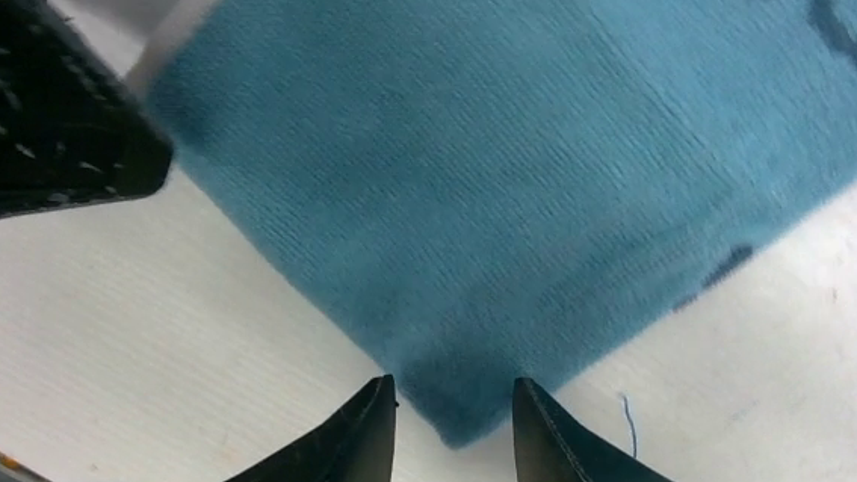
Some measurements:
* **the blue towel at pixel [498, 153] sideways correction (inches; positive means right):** 0.4
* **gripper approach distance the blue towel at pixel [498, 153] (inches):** 1.3
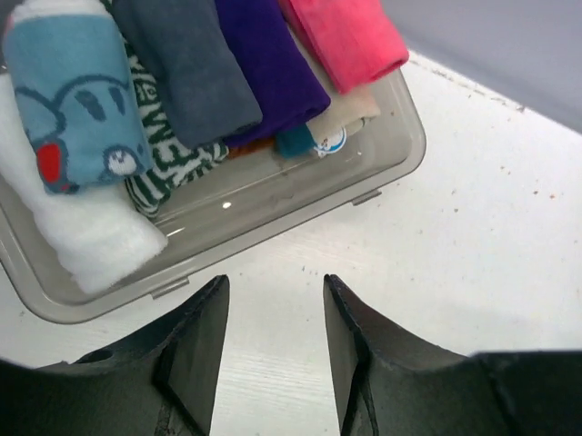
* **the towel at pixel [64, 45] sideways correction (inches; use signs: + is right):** -5.9
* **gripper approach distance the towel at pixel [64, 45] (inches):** 6.7
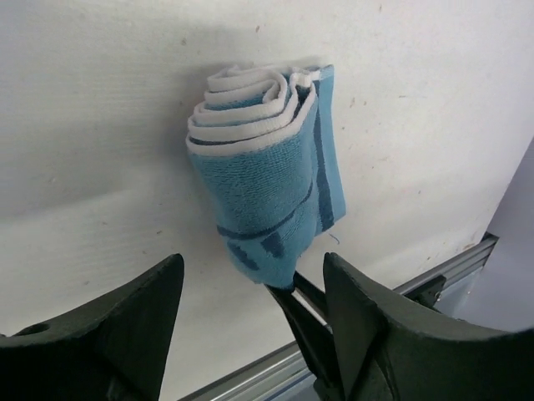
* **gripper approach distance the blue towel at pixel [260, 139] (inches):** 1.4
